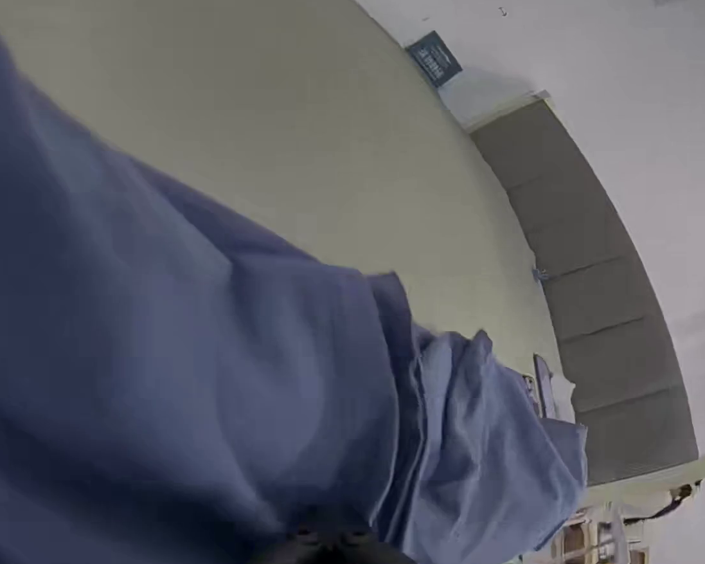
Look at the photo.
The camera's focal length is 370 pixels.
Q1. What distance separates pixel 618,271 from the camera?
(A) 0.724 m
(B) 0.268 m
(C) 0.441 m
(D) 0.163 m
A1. (A)

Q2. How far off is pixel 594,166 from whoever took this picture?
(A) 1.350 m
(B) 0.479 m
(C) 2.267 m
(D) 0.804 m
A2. (A)

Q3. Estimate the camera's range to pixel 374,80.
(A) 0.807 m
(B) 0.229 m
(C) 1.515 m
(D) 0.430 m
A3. (D)

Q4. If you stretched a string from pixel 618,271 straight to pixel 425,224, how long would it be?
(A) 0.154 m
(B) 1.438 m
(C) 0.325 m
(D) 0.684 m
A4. (D)

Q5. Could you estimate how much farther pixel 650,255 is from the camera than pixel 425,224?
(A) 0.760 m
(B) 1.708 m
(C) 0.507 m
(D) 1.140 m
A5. (D)

